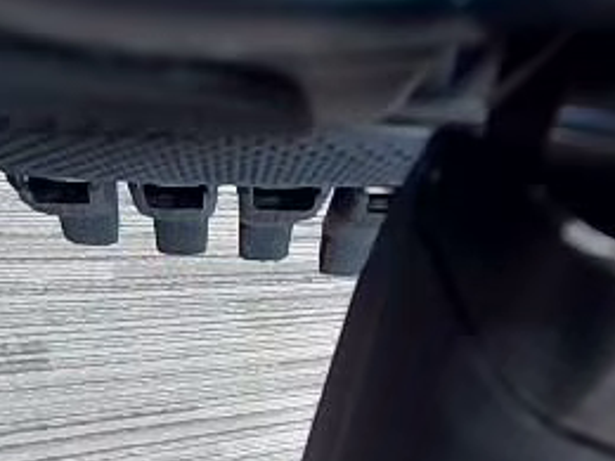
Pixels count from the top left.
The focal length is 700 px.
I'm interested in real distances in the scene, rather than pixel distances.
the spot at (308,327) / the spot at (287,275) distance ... 2.2in.
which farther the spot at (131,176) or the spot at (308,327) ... The spot at (308,327).
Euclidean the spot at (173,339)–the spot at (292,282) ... 5.5in.
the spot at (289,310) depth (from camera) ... 27.2in.
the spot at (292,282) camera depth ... 27.5in.
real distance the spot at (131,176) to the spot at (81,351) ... 20.7in.
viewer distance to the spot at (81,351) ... 22.4in.
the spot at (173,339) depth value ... 24.3in.
